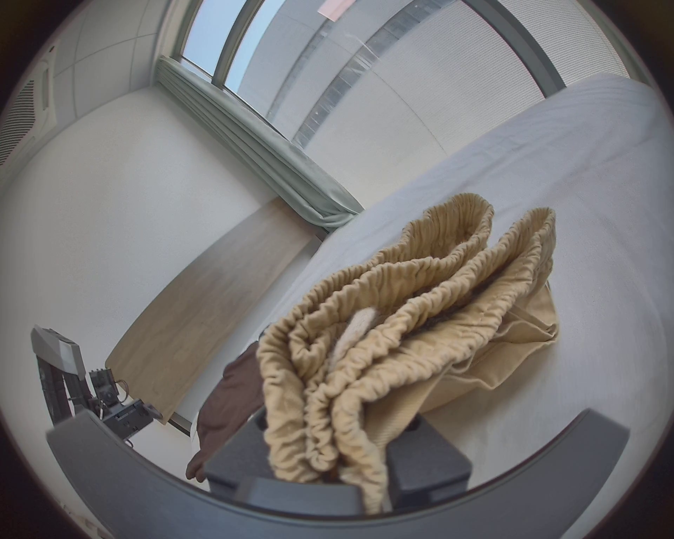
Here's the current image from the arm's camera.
camera distance: point (x=327, y=160) less than point (x=451, y=173)? Format: JSON Answer: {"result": false}
Find the depth of point (x=226, y=381). (in cm) Format: JSON Answer: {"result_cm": 40.3}
Estimate how far point (x=391, y=216) lies from point (x=329, y=189) in the physical scene. (in cm) Format: JSON Answer: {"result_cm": 62.6}
Okay, point (x=204, y=189) versus point (x=391, y=216): which one's closer to the camera? Format: JSON Answer: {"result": "point (x=391, y=216)"}
Work out how far point (x=329, y=189) is from the camera's viewpoint. (in cm) Format: JSON Answer: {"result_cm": 109.3}
Range to point (x=210, y=227) in cm? Format: JSON Answer: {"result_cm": 91.5}
